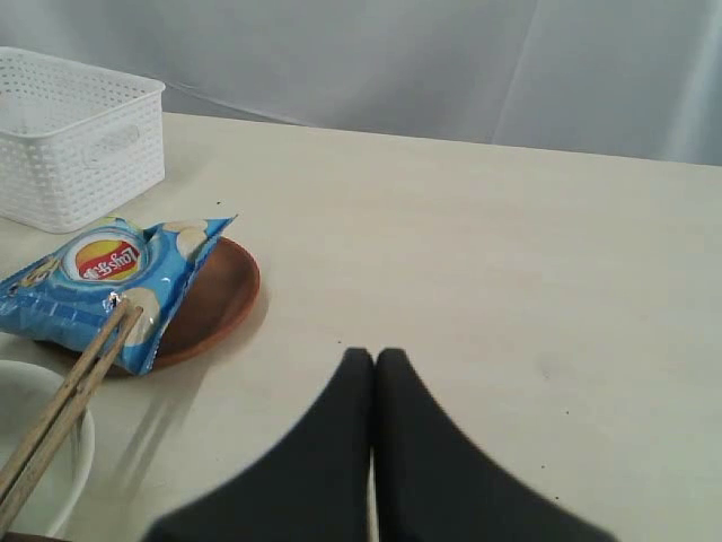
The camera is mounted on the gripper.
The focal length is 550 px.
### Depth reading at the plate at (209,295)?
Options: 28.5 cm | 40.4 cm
40.4 cm

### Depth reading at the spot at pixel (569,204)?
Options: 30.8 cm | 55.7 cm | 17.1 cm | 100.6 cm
55.7 cm

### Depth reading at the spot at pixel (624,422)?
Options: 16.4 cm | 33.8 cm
33.8 cm

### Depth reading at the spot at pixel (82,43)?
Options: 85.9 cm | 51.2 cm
85.9 cm

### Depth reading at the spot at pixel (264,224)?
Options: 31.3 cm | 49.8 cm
49.8 cm

